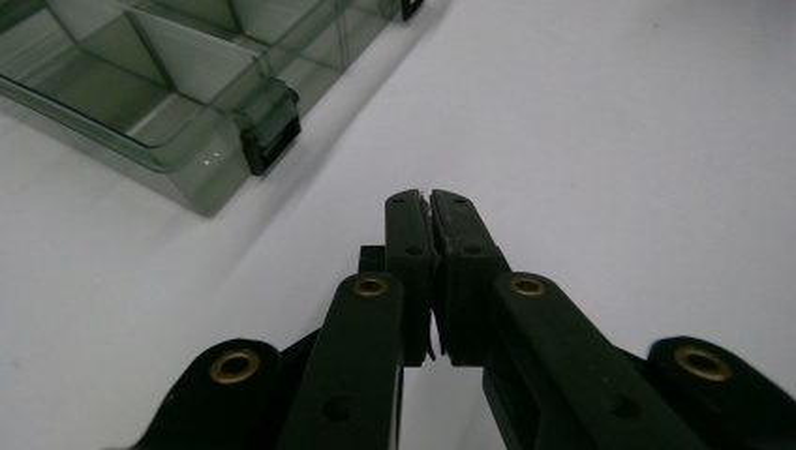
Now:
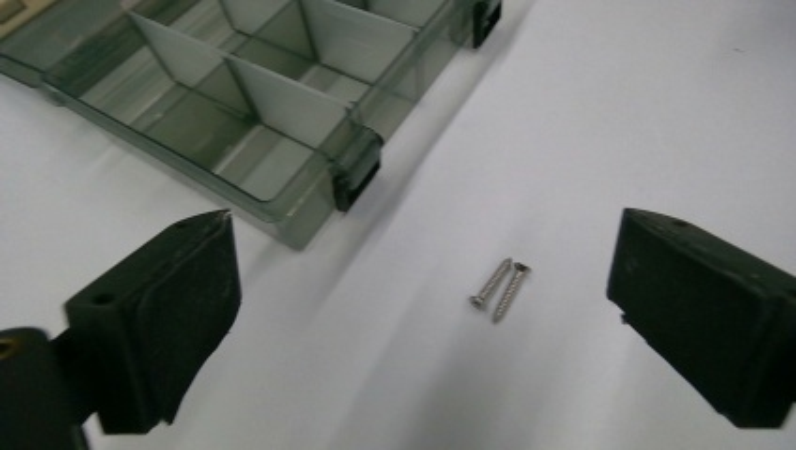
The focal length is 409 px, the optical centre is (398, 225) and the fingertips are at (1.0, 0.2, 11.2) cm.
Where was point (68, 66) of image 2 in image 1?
out of view
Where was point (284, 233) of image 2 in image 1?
[192, 198]
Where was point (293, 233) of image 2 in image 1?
[203, 198]
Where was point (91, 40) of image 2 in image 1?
out of view
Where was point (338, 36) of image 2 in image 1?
[260, 2]
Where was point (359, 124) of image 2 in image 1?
[270, 77]
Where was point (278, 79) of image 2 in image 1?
[181, 30]
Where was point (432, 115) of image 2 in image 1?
[360, 84]
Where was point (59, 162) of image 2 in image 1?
out of view
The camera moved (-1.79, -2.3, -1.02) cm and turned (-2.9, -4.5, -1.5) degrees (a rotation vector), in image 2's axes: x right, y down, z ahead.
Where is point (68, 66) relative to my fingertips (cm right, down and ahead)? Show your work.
Match in image 1: out of view, so can't triangulate
Estimated depth ≈ 17.5 cm
Right of the camera ≈ -14.3 cm
Down from the camera ≈ -6.9 cm
From the fingertips = (right, down, depth) - fingertips = (-14.3, -6.9, 17.5) - (1.0, 0.2, 11.2) = (-15.3, -7.1, 6.3) cm
Is that point where the fingertips would close? no
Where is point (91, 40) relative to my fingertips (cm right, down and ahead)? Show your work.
Match in image 1: out of view, so can't triangulate
Estimated depth ≈ 17.9 cm
Right of the camera ≈ -13.6 cm
Down from the camera ≈ -8.2 cm
From the fingertips = (right, down, depth) - fingertips = (-13.6, -8.2, 17.9) - (1.0, 0.2, 11.2) = (-14.6, -8.4, 6.7) cm
Is that point where the fingertips would close? no
